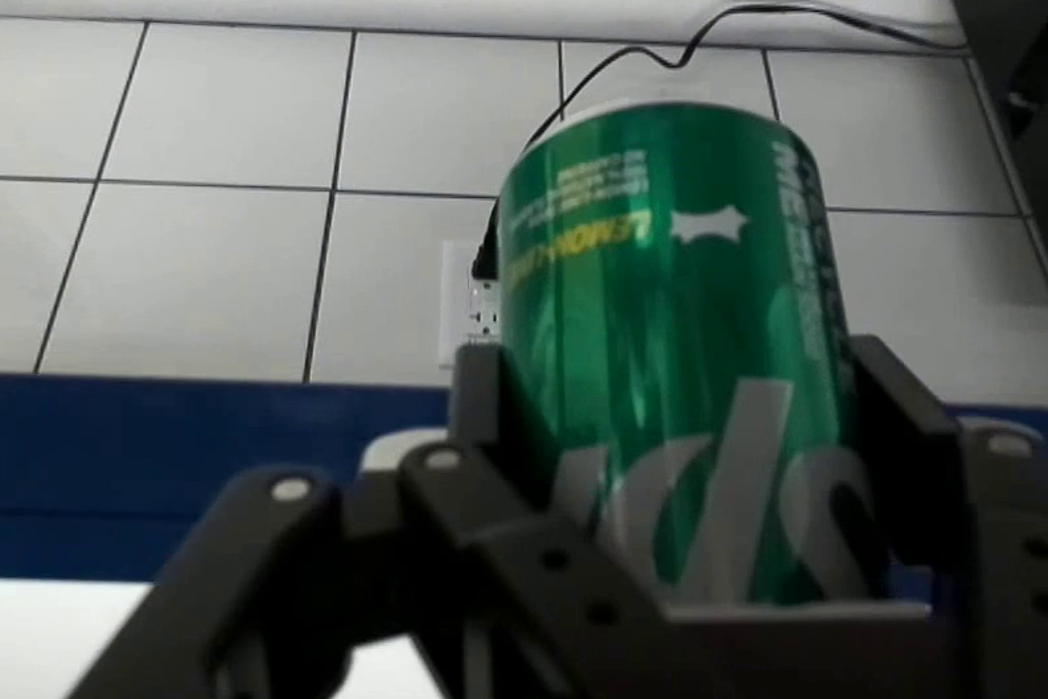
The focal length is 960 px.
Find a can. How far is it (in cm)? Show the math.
Position in the image: (674, 260)
Edges: (510, 382), (847, 338)
Apparent size = √((847 - 510)² + (382 - 338)²) = 340 px
True size ≈ 5.1 cm
Depth = focal length · true size / apparent size = 960 · 5.1 / 340 = 14.4 cm
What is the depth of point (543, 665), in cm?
8.4
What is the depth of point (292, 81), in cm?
91.0
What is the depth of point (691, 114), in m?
0.152
